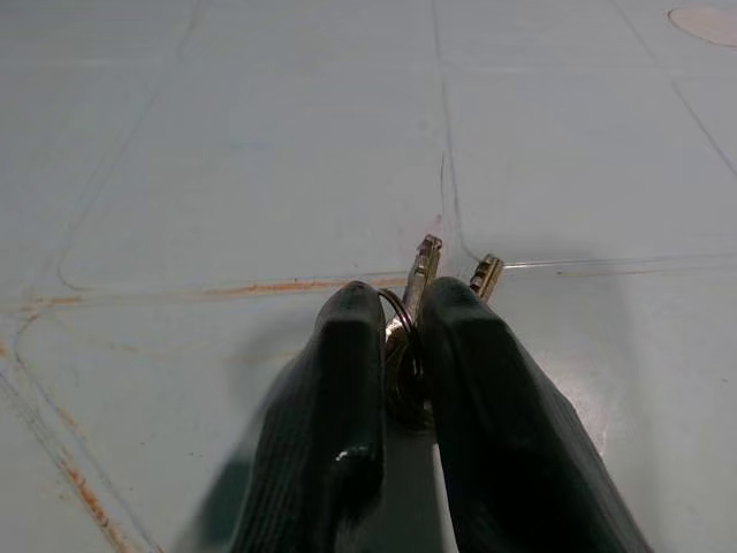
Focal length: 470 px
<question>pixel 238,40 further than 10 in from cam</question>
<answer>No</answer>
<question>distance from camera to pixel 267,19?</question>
<answer>8.0 in</answer>
<question>If I'm looking through this camera, how far away is pixel 633,281?</question>
<answer>5.2 in</answer>
<question>How far away does pixel 435,83 sit from the point where this was shot?</question>
<answer>7.3 in</answer>
<question>Estimate how far pixel 267,19 lies from pixel 678,91 in the physical scene.</question>
<answer>7.2 in</answer>
